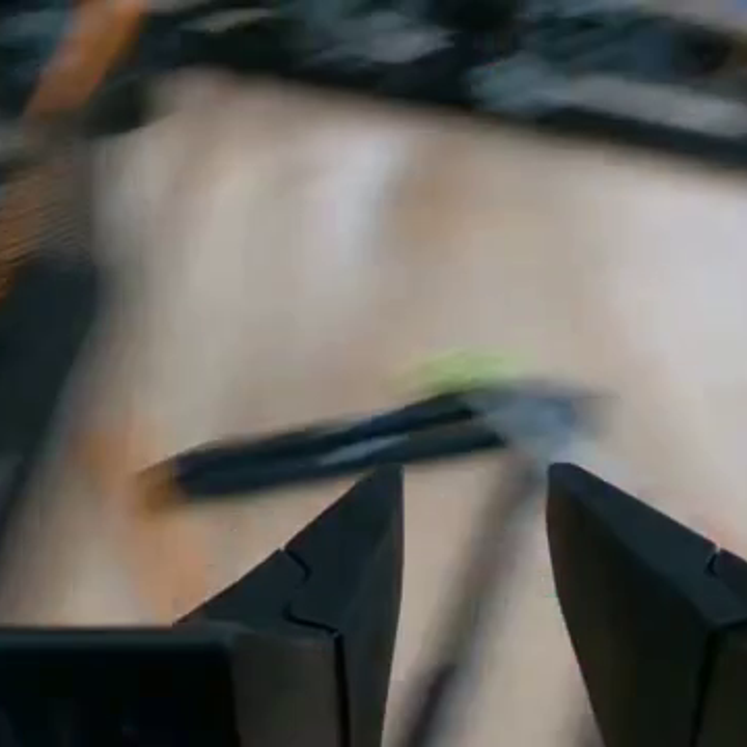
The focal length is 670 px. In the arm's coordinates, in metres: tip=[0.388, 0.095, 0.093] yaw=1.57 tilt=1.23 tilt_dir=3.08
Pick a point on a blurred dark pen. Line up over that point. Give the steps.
Blurred dark pen: pixel (345, 440)
Spot straight below the gripper: below the image
Offset right in the image ≈ -0.018 m
Offset up in the image ≈ 0.103 m
Image right, in the arm's axes = (cos(yaw), sin(yaw)) = (cos(1.57), sin(1.57)) = (0.001, 1.000)
Image up, in the arm's axes = (-sin(yaw), cos(yaw)) = (-1.000, 0.001)
Move = offset right · image right + offset up · image up = -0.018 · (0.001, 1.000) + 0.103 · (-1.000, 0.001) = (-0.103, -0.018) m
New position = tip + move = (0.388, 0.095) + (-0.103, -0.018) = (0.285, 0.077) m
Length of the move = √((-0.103)² + (-0.018)²) = 0.105 m
Lined up before the move (within 0.02 m)? 0.105 ≥ 0.02, so no
